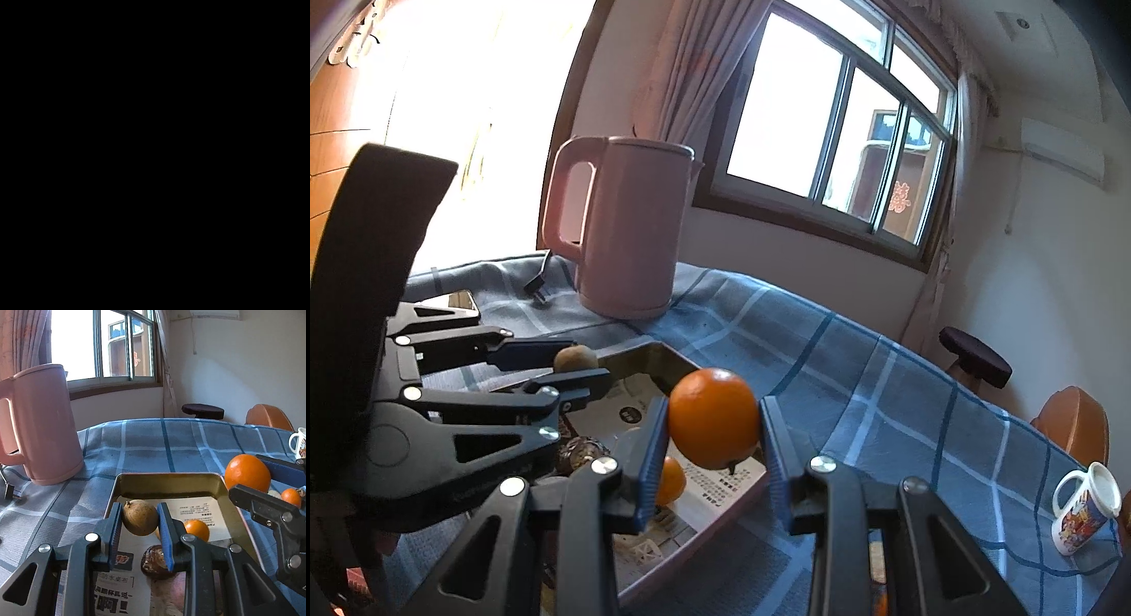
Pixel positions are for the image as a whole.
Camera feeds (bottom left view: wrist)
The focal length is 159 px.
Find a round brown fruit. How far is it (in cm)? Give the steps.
Position in the image: (140, 517)
Edge pixels: (140, 499), (140, 536)
Size in the image = 536 − 499 = 37 px
True size ≈ 2.6 cm
Distance from the camera = focal length × true size / size in the image = 159 × 2.6 / 37 = 11.2 cm
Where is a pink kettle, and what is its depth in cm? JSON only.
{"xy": [39, 425], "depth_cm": 23.6}
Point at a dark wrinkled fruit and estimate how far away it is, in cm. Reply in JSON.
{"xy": [153, 561], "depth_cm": 13.0}
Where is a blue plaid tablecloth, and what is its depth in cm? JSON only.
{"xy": [162, 442], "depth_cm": 37.4}
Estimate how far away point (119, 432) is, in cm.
39.5
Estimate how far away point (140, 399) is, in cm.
183.1
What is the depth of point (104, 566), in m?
0.066
